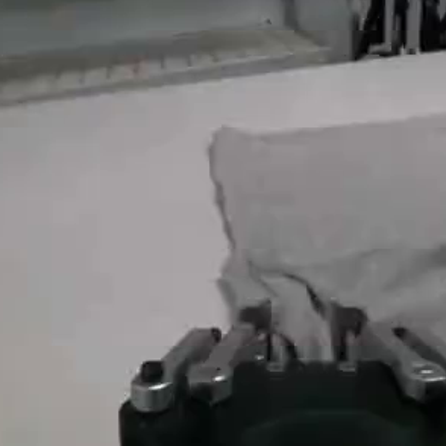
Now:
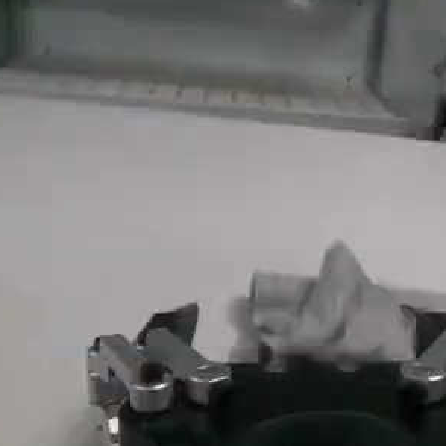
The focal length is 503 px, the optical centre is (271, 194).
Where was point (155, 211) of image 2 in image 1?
[115, 184]
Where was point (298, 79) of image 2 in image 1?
[219, 33]
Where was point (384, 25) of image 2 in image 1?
out of view
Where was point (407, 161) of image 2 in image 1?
[327, 87]
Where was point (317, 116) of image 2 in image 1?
[245, 64]
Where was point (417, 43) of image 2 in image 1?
out of view
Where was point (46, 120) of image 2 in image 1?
out of view
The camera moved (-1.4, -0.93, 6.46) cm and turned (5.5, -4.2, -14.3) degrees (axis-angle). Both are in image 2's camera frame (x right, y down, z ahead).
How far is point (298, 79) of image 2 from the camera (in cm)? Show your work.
Match in image 1: (219, 33)
Lens distortion: small
Corrected for the turn = (219, 33) rotated by (-5.5, 4.2, 14.3) degrees = (291, 82)
Parallax in x = 291 − 298 = -7 px, too small to triangulate
Depth ≈ 130.6 cm
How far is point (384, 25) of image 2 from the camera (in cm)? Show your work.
Match in image 1: out of view, so can't triangulate
Depth ≈ 128.2 cm
